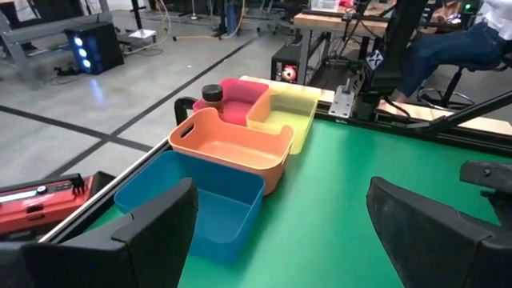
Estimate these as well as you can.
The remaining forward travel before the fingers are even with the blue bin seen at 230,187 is 281 mm.
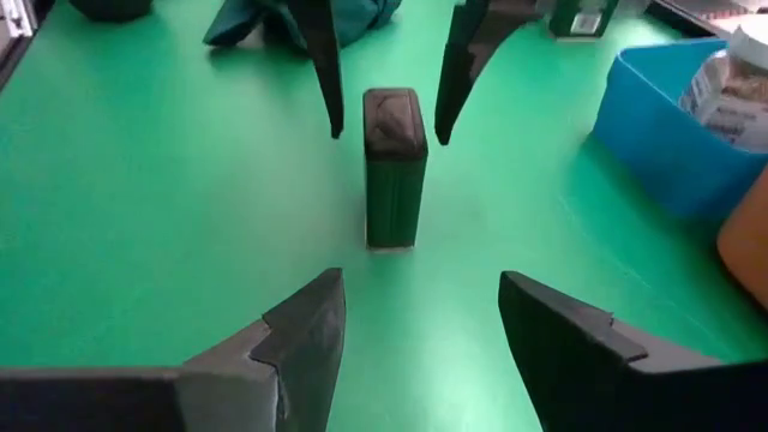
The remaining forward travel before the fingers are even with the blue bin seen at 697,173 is 148 mm.
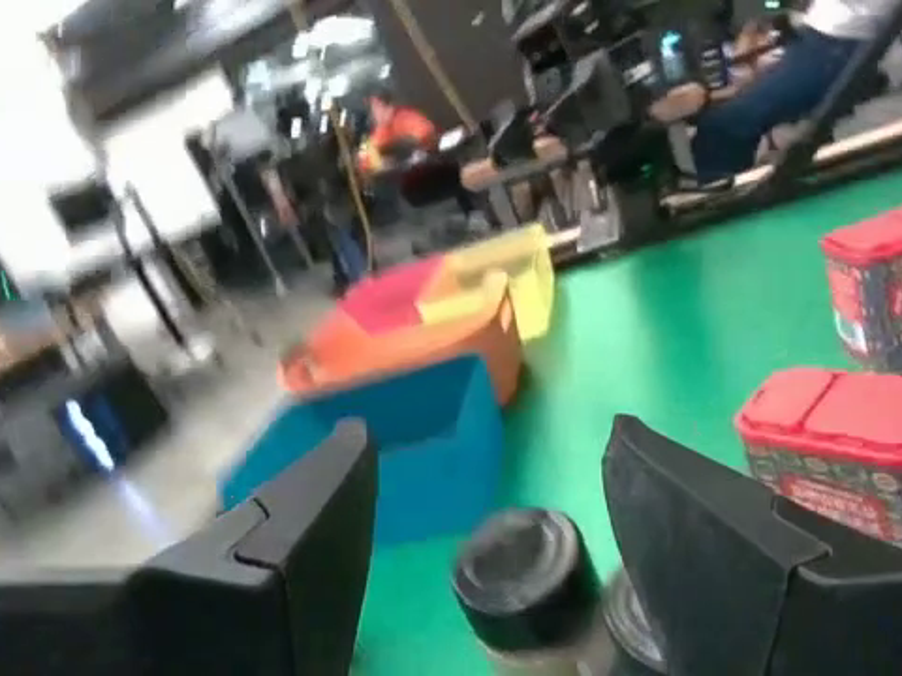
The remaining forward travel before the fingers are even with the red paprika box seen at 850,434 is 100 mm.
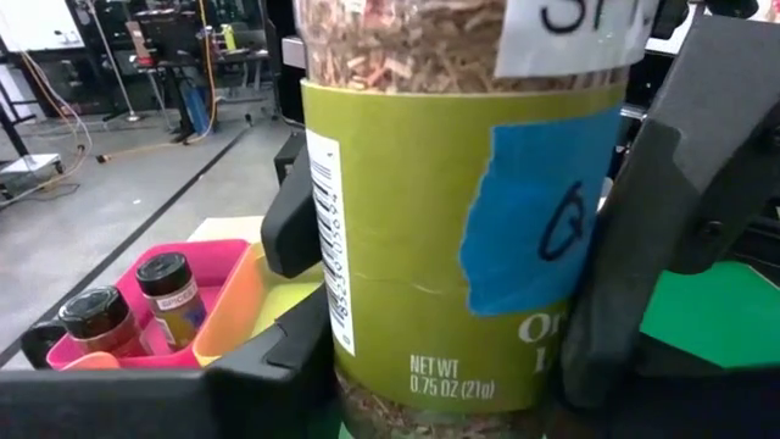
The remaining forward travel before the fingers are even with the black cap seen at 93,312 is 174 mm.
